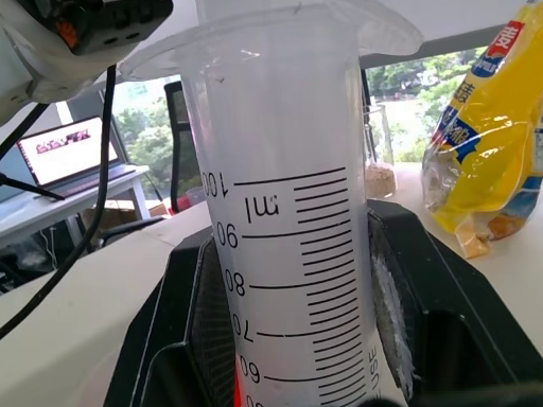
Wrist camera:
What's the distance to the marked barrel near (286, 278) from the camera position? Report lengths in centimeters. Leave out the unit.
=> 7.7
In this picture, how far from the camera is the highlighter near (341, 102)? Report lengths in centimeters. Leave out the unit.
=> not in this picture
How far is it from the point at (541, 3) over to the point at (185, 310)? Report lengths in centimeters. Leave out the unit.
=> 41.6
